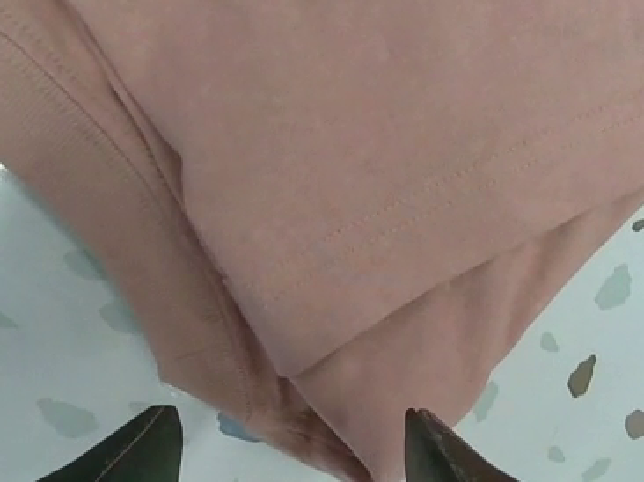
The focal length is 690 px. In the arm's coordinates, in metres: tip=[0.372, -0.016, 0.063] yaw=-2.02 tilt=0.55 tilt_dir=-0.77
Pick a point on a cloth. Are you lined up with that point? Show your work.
Cloth: pixel (342, 118)
Where the gripper would land: (273, 372)
Gap right in the image ~ 0.021 m
Gap up in the image ~ 0.061 m
Image right, in the arm's axes = (cos(yaw), sin(yaw)) = (cos(-2.02), sin(-2.02)) = (-0.434, -0.901)
Image up, in the arm's axes = (-sin(yaw), cos(yaw)) = (0.901, -0.434)
Move = gap right * image right + gap up * image up = 0.021 * (-0.434, -0.901) + 0.061 * (0.901, -0.434) = (0.046, -0.045) m
New position = tip + move = (0.372, -0.016) + (0.046, -0.045) = (0.418, -0.061) m
Distance to move = sqrt(0.046**2 + (-0.045)**2) = 0.064 m
Lined up (within 0.02 m)? 0.064 >= 0.02, so no
